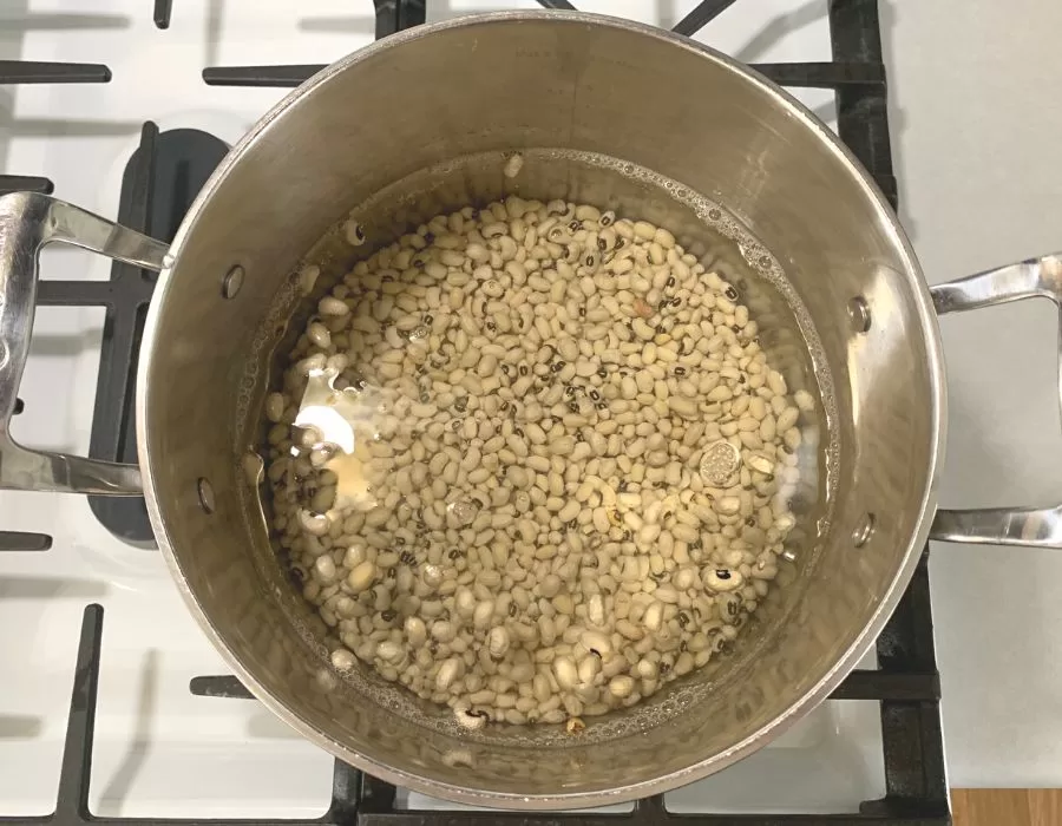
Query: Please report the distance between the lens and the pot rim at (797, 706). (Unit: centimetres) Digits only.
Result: 39.5
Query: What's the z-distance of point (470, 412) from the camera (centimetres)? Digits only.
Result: 51.5
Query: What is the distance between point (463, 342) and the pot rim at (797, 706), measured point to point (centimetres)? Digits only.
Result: 20.0
